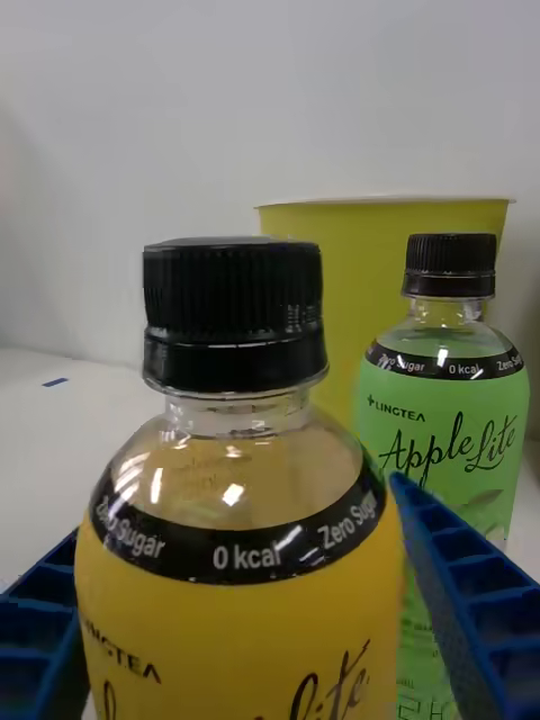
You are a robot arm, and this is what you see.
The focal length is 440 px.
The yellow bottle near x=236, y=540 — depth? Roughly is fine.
About 0.08 m
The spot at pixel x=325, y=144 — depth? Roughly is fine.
About 0.45 m
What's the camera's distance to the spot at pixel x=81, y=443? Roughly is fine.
About 0.46 m
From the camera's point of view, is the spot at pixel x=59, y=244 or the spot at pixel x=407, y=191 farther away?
The spot at pixel x=59, y=244
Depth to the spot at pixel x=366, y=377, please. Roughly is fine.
About 0.16 m
